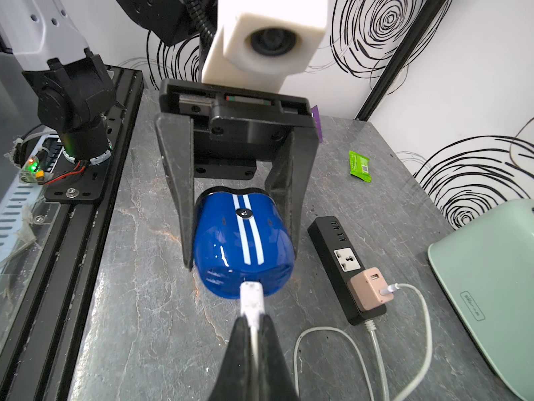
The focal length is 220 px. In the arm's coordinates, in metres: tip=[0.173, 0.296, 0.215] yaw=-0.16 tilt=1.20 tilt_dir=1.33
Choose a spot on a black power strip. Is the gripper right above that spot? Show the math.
Black power strip: at (328, 236)
Where the gripper would land: (212, 380)
Offset right in the image ≈ 0.169 m
Offset up in the image ≈ 0.184 m
Image right, in the arm's axes = (cos(yaw), sin(yaw)) = (cos(-0.16), sin(-0.16)) = (0.987, -0.159)
Image up, in the arm's axes = (-sin(yaw), cos(yaw)) = (0.159, 0.987)
Move = offset right × image right + offset up × image up = 0.169 × (0.987, -0.159) + 0.184 × (0.159, 0.987) = (0.196, 0.155) m
Goal = tip + move = (0.173, 0.296) + (0.196, 0.155) = (0.369, 0.451) m
Length of the move = √(0.196² + 0.155²) = 0.250 m
Lined up (within 0.02 m)? 0.250 ≥ 0.02, so no
